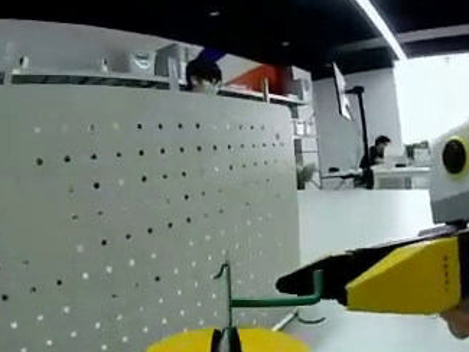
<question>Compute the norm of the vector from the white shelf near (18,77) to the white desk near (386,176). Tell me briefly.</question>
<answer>Estimated: 367.5 cm.</answer>
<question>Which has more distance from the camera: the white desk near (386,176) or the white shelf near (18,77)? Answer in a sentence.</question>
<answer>I think the white desk.</answer>
